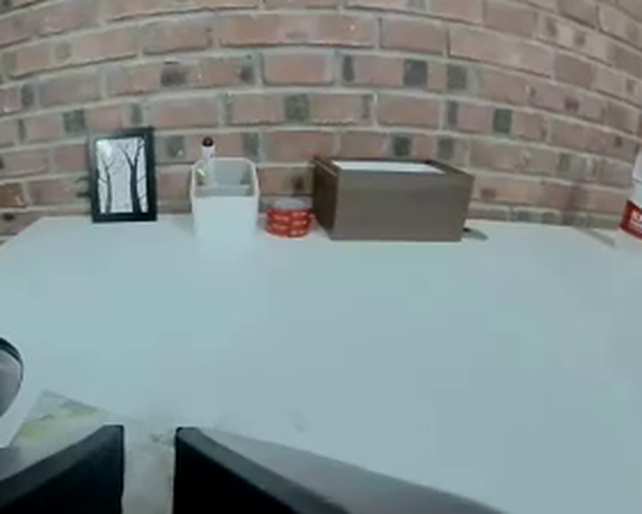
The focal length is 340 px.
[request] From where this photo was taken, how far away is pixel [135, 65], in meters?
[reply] 0.428 meters
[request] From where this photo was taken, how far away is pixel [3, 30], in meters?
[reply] 0.329 meters
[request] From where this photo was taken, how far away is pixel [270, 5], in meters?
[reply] 0.450 meters
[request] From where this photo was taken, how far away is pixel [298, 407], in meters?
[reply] 0.232 meters
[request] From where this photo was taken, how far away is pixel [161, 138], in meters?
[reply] 0.483 meters
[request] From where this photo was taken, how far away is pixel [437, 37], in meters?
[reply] 0.529 meters
